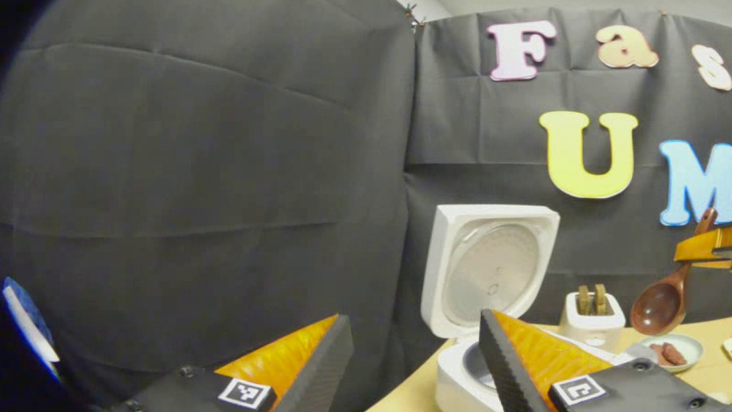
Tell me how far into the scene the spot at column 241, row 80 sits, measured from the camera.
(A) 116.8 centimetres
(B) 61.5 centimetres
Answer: B
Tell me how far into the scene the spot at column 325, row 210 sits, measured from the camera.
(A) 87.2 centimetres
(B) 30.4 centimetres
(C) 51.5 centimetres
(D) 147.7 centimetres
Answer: A
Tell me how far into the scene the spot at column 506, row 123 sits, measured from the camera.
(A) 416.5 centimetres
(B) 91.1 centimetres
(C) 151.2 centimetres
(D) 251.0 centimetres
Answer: B
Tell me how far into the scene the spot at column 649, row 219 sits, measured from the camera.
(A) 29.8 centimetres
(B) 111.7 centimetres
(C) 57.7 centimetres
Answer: C
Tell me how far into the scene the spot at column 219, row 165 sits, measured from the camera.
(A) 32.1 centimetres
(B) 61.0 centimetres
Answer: B
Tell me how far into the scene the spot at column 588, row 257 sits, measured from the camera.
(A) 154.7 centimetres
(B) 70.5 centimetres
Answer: B
